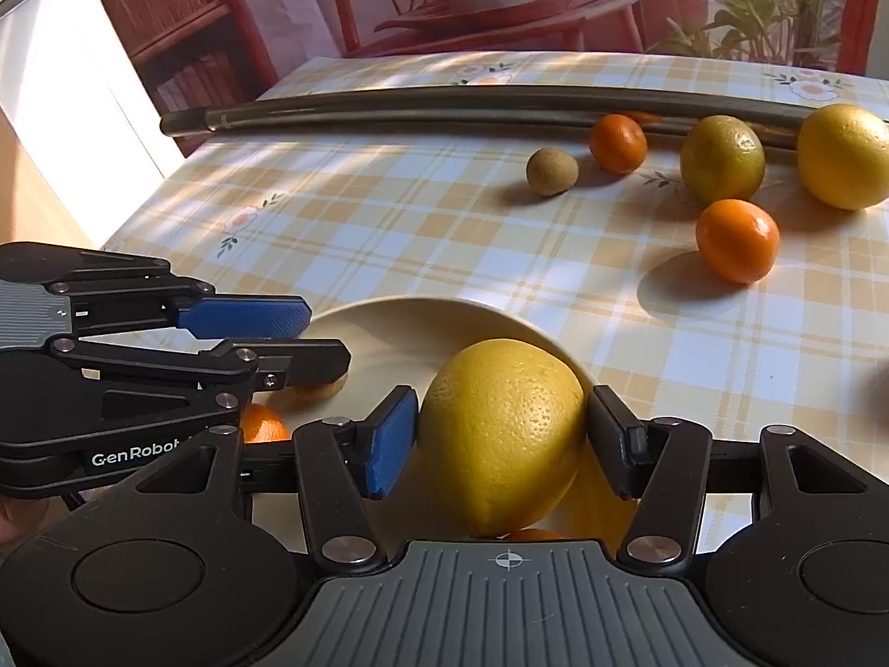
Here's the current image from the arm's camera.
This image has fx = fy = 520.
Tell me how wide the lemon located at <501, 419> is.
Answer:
4.4 centimetres
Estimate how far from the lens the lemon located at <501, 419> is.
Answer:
11.9 centimetres
